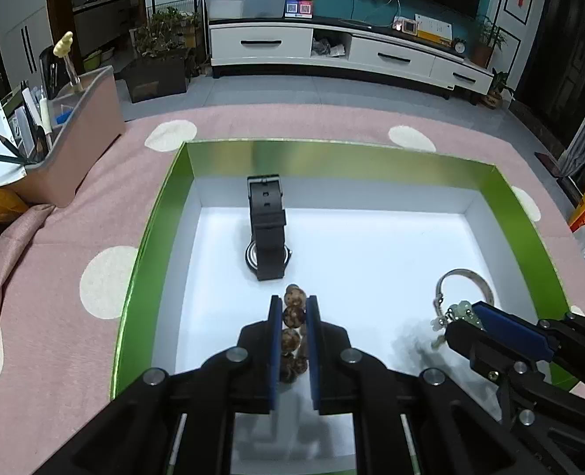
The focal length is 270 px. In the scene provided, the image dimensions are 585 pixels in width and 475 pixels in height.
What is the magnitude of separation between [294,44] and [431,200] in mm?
1537

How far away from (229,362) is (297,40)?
169.4 centimetres

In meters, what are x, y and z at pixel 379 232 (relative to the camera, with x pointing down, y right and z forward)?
(-0.004, 0.076, 0.230)

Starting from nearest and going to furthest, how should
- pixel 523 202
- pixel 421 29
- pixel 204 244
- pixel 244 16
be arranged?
pixel 204 244, pixel 523 202, pixel 244 16, pixel 421 29

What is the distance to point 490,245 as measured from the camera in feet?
0.686

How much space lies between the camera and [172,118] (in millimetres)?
331

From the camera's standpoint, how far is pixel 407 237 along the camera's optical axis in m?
0.228

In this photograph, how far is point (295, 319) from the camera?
0.124 m

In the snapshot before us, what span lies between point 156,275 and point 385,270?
16.8 centimetres

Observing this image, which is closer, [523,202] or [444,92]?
[523,202]

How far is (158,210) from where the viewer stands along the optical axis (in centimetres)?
14.3

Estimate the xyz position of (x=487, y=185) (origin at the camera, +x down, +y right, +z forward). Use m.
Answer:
(-0.050, 0.191, 0.210)

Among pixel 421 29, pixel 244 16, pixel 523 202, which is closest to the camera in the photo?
pixel 523 202

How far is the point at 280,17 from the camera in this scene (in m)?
1.188

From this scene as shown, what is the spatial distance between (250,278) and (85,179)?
9.88 inches

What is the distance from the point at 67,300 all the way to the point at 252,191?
190mm

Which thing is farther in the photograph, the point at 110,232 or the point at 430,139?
the point at 430,139

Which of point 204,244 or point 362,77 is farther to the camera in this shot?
point 362,77

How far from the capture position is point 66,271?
184 millimetres

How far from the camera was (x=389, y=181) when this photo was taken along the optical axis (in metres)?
0.214

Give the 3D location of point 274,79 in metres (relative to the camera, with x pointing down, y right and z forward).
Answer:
(-0.973, -0.112, 1.456)

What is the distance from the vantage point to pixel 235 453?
0.123 meters

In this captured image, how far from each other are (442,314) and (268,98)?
1.379m
